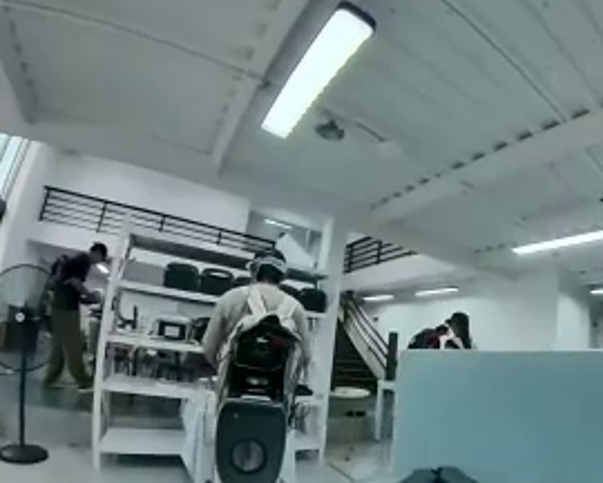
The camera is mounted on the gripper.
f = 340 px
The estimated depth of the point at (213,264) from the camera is 351 centimeters.
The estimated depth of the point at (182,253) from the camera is 328 centimeters.
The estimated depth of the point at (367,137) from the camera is 288 centimeters.
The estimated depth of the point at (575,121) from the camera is 185 centimeters.
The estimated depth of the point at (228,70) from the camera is 246 centimeters.
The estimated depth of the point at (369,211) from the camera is 420 centimeters.
